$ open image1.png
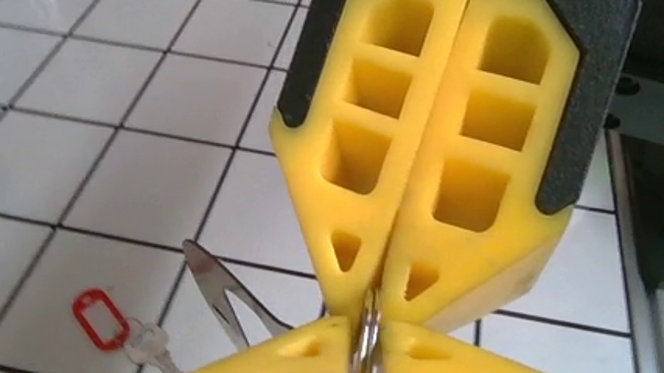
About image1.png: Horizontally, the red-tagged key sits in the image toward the left.
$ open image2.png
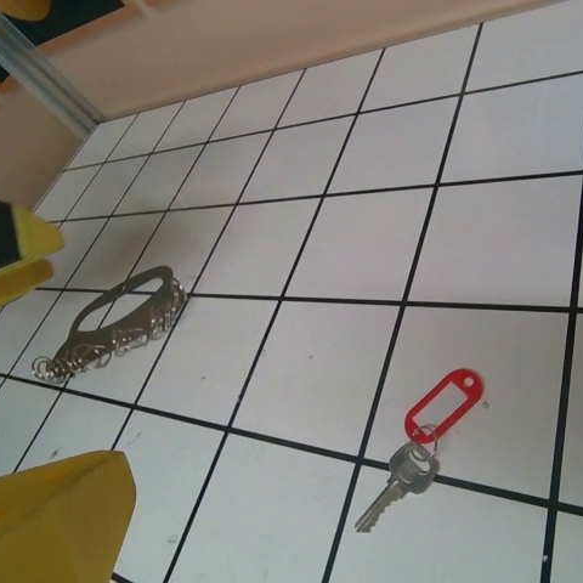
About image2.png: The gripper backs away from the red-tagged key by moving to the left.
